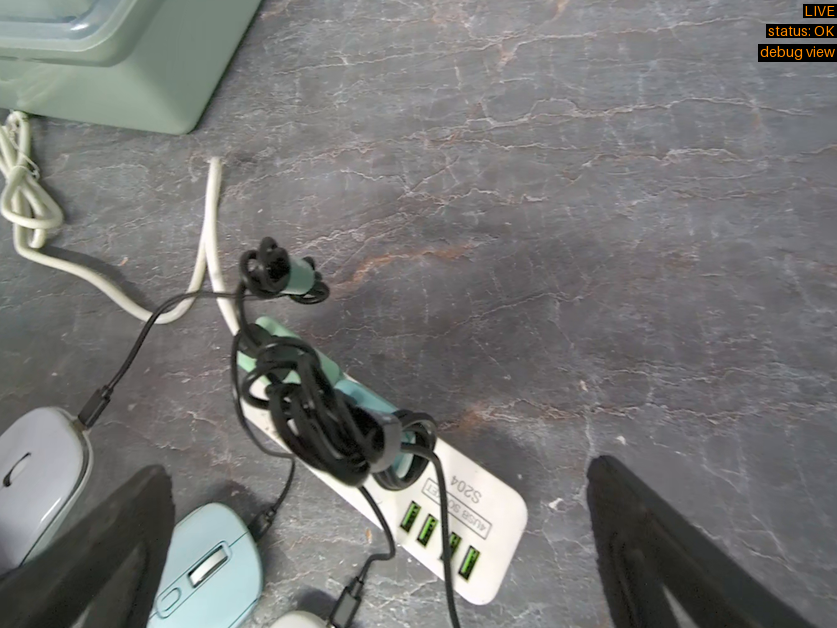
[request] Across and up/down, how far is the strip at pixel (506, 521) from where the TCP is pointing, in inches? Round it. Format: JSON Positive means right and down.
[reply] {"right_in": 2, "down_in": 4}
